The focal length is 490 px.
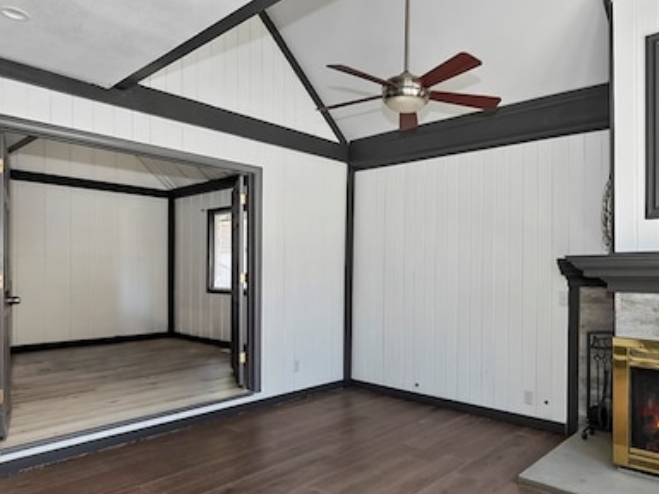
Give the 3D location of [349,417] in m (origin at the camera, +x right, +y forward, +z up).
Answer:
(0.21, 4.50, -1.61)

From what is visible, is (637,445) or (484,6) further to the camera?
(484,6)

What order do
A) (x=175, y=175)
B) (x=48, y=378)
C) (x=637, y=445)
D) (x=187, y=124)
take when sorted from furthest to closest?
(x=175, y=175) → (x=48, y=378) → (x=187, y=124) → (x=637, y=445)

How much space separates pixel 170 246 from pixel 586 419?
26.0 feet

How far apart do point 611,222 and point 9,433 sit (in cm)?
469

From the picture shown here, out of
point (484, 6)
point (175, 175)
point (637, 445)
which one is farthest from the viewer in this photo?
point (175, 175)

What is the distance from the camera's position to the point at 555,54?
3.78m

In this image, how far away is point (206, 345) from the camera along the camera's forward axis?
8.53 meters

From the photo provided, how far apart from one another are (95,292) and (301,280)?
195 inches

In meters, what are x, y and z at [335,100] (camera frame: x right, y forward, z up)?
(0.10, 5.41, 1.57)

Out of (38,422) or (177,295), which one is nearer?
(38,422)

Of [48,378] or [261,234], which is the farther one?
[48,378]

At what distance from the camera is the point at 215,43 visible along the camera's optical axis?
15.6 feet

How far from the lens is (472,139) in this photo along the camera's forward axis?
460cm

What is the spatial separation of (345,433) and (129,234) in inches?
254

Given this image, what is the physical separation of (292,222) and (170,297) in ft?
17.0

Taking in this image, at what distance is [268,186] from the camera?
16.6ft

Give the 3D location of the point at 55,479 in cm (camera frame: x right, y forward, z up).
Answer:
(-178, 343, -156)

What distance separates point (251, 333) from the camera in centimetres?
489

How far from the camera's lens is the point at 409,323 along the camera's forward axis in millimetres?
5087

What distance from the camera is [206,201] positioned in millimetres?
8963

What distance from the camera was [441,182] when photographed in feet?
16.0

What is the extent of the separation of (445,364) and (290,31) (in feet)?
12.0
